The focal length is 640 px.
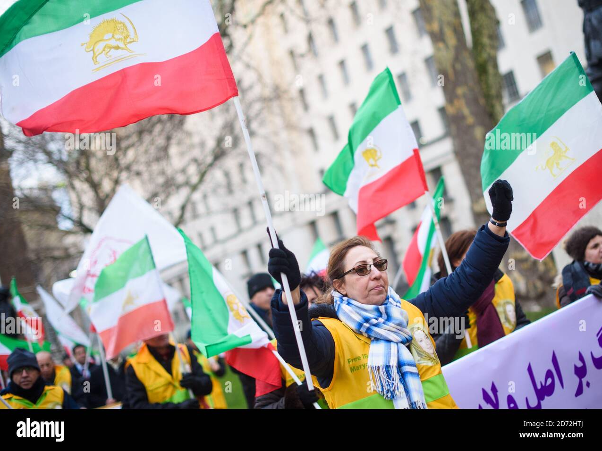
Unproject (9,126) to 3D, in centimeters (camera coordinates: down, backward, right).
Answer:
(-240, -1537, -704)

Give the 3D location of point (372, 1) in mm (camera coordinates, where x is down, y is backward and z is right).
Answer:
(-12332, -35101, 3951)

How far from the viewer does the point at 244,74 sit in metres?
38.1

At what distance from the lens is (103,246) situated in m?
6.55

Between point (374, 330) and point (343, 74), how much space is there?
3764 centimetres

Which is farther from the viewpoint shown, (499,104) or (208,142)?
(208,142)

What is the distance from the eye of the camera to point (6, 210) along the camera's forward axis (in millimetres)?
16720

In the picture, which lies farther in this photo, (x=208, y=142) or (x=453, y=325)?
(x=208, y=142)

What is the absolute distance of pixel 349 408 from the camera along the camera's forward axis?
8.55ft

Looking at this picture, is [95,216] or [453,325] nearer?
[453,325]

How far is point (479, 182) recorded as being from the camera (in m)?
10.1

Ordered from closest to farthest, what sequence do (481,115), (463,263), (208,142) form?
(463,263), (481,115), (208,142)

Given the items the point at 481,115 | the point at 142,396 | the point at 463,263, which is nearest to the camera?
the point at 463,263

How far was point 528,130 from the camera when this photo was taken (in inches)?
168

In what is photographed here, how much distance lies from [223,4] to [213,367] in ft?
41.0

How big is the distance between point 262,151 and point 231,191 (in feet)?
10.6

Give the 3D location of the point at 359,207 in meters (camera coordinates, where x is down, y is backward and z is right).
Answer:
(-0.15, -5.27, 0.48)

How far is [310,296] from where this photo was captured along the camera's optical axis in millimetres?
4414

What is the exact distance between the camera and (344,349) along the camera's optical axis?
9.36ft

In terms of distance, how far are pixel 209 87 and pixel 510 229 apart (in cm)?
207

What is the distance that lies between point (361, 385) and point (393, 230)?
35928 millimetres

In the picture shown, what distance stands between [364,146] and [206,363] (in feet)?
9.89

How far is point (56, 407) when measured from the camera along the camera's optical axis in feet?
19.7
